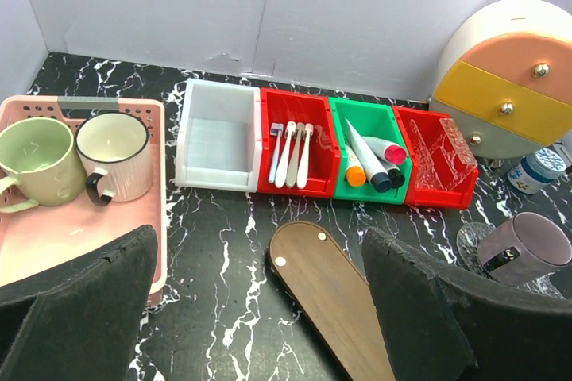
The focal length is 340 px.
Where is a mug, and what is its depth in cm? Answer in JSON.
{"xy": [33, 146], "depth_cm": 44.0}
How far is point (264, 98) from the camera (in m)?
0.56
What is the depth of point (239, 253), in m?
0.48
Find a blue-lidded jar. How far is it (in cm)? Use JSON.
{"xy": [539, 170], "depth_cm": 62.6}
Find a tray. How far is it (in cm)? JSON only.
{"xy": [2, 246], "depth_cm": 41.7}
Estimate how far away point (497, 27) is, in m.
0.56
